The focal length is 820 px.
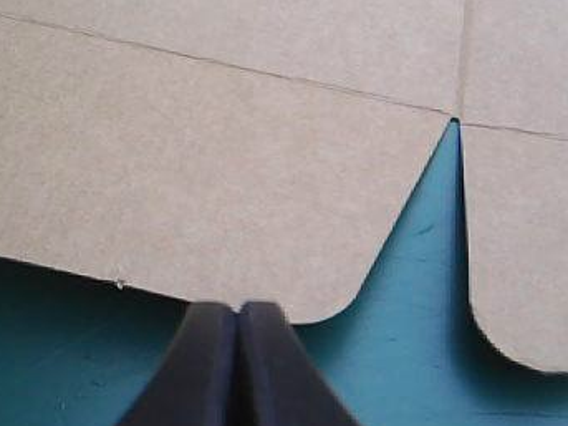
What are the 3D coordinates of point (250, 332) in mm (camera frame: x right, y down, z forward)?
(-4, 15, 108)

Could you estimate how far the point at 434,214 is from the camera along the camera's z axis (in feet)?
0.916

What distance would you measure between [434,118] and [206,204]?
8.6 centimetres

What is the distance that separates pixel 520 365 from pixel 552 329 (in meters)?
0.014

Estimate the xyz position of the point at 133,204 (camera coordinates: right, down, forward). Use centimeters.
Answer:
(-5.0, -0.3, 27.1)

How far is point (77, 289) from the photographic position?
26.8cm

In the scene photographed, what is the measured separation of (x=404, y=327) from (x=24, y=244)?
124 millimetres

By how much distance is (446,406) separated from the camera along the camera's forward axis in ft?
0.822

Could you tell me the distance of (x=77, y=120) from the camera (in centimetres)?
28.7

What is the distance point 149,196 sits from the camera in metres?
0.273

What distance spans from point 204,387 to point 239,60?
223 mm

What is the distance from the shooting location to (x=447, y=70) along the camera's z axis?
300 mm

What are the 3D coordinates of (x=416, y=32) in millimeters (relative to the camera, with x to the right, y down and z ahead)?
(50, -68, 308)

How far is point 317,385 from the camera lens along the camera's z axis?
9.7 cm

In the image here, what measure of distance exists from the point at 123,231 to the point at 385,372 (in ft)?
0.306

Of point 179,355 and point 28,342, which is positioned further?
point 28,342

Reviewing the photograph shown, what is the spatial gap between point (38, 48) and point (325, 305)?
0.482 feet

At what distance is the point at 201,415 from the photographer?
0.288 ft

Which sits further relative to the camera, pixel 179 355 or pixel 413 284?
pixel 413 284

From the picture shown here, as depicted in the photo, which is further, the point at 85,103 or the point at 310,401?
the point at 85,103

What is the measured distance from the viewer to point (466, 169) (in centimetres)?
28.1
